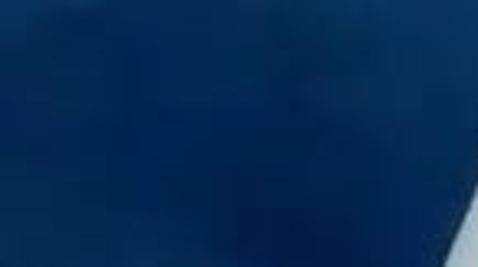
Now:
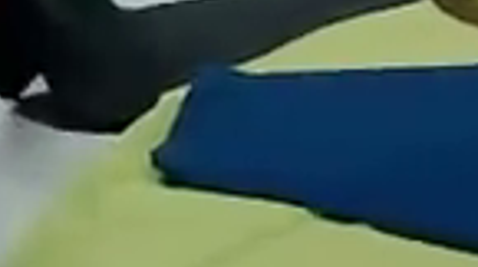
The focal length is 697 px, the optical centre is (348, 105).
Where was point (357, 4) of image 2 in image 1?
out of view
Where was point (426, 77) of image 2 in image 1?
out of view
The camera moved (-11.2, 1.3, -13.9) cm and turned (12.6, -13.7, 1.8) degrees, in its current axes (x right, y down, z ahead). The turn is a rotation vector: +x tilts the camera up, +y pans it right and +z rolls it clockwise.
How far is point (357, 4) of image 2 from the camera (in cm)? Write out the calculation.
Same point in image 1: out of view, so can't triangulate
Depth ≈ 44.5 cm
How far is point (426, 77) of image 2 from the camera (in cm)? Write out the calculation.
Same point in image 1: out of view, so can't triangulate
Depth ≈ 37.3 cm
